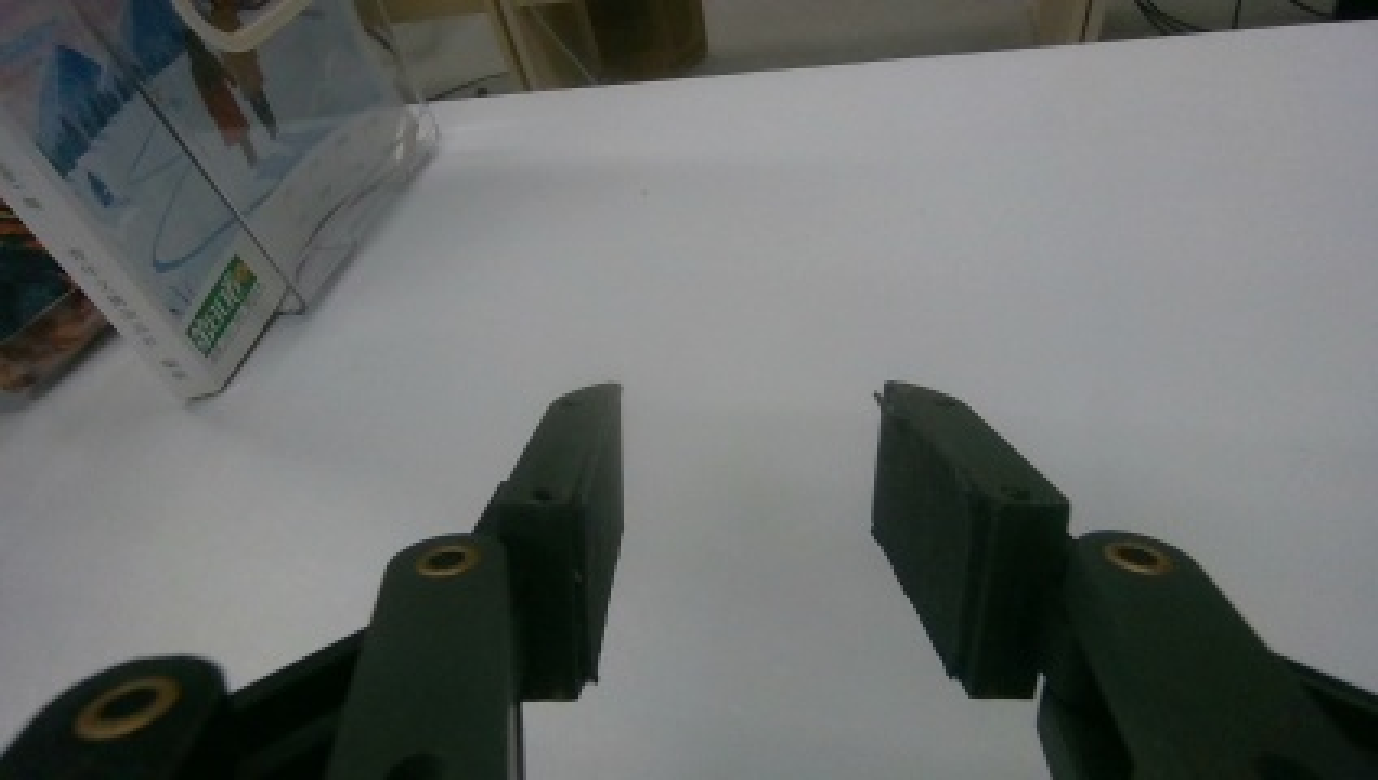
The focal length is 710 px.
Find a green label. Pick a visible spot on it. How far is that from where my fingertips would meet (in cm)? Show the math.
Where the fingertips would meet: at (744, 433), depth ≈ 11.2 cm
Green label: at (235, 284), depth ≈ 28.4 cm
Ahead = object depth − fingertip depth = 28.4 − 11.2 = 17.2 cm
Right of the fingertips ≈ -19.2 cm
Down from the fingertips ≈ -5.0 cm
Distance = √(ahead² + right² + down²) = √(17.2² + (-19.2)² + (-5.0)²) = 26.3 cm
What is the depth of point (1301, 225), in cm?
23.1
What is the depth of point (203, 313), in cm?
26.9
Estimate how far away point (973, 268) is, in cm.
24.7
